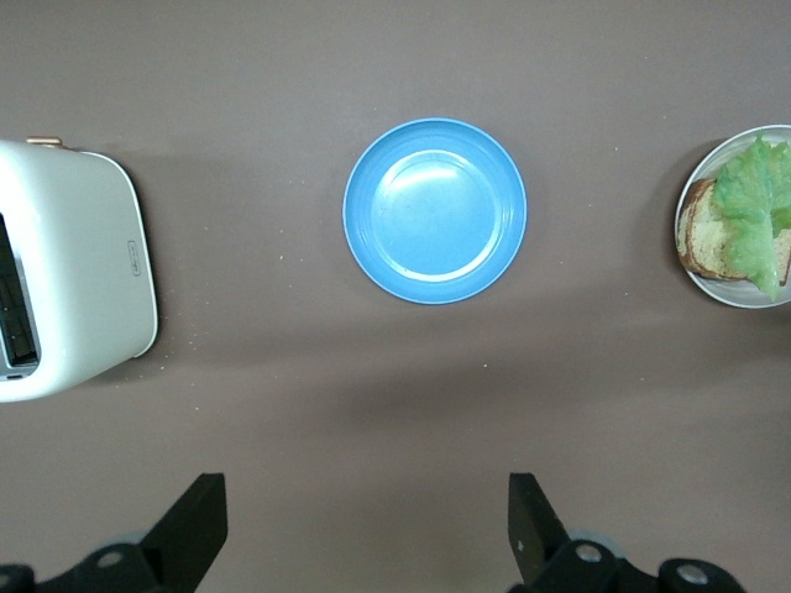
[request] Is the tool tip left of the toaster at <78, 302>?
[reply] no
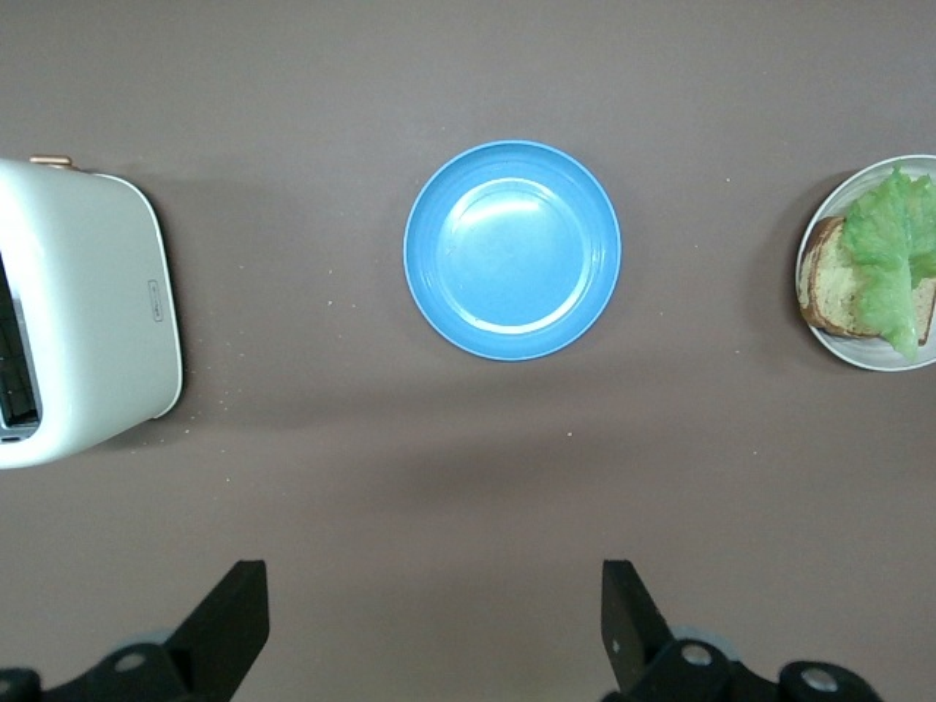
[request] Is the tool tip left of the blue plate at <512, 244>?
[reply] yes
